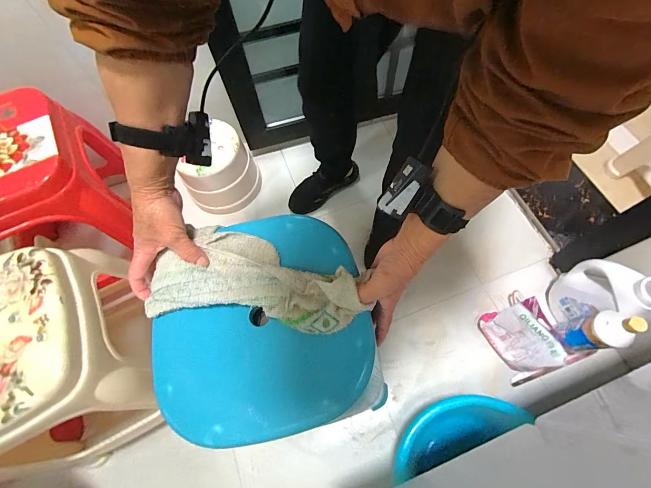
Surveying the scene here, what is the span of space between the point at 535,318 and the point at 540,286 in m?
0.233

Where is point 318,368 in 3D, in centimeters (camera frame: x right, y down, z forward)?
(-0.8, 15.6, 38.7)

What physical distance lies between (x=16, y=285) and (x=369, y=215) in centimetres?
84.8

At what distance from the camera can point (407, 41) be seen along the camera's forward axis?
0.596 meters

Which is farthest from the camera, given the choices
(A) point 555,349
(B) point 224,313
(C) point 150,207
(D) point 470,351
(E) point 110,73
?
(D) point 470,351

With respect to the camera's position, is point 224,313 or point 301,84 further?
point 301,84

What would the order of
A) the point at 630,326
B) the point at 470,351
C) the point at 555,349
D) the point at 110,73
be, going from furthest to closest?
1. the point at 470,351
2. the point at 555,349
3. the point at 630,326
4. the point at 110,73

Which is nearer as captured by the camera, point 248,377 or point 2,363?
point 248,377

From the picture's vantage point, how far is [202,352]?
402 mm

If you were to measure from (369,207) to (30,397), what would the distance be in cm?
88.6

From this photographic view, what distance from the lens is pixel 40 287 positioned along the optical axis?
492 millimetres

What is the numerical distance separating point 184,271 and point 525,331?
0.768 m

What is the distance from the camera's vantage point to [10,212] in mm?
568

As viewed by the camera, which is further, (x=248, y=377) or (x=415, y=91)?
(x=415, y=91)

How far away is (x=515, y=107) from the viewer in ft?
0.805

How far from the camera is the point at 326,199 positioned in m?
1.046

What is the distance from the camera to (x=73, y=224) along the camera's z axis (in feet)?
3.602

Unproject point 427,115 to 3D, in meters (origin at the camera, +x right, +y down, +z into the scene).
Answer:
(0.210, -0.264, 0.638)

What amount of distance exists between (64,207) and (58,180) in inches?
2.20

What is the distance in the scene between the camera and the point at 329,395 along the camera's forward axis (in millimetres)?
373

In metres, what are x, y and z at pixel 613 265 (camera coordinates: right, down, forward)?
(0.633, 0.047, 0.680)

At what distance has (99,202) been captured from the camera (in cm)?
70.4

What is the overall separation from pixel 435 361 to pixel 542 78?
77.7 centimetres
